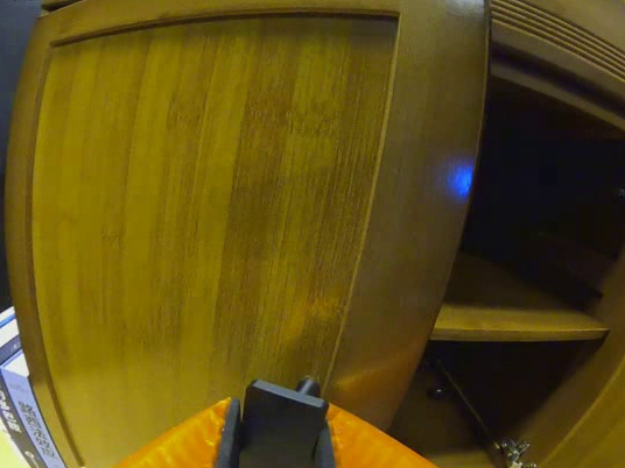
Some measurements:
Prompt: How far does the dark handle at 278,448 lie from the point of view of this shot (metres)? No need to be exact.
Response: About 0.11 m.

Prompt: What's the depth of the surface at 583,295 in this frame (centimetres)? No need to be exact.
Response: About 32 cm.

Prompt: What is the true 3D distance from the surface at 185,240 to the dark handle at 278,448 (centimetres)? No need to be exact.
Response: About 10 cm.

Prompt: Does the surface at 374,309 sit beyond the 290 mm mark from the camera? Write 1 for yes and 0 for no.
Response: 0

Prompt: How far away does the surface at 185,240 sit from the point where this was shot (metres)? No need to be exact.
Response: About 0.15 m.

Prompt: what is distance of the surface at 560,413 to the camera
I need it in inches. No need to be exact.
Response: About 12 in.

